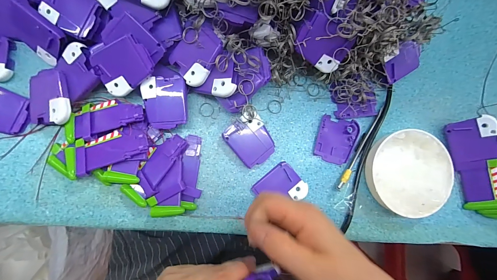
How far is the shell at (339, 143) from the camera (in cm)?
31.9
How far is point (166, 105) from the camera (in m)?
0.280
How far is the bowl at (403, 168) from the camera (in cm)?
31.1
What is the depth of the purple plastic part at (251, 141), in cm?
30.7
